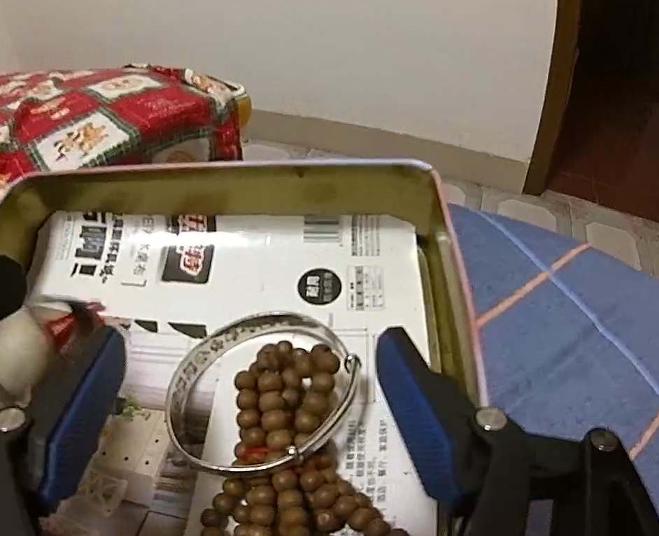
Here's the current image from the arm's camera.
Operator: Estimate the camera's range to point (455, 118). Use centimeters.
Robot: It's roughly 117.9 cm from the lens.
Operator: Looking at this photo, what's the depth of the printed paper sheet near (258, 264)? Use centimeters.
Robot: Its depth is about 18.9 cm.
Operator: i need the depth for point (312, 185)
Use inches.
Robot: Somewhere near 7.1 in.
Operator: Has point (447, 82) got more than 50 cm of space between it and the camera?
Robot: Yep
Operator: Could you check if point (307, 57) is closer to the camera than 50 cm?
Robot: Nope
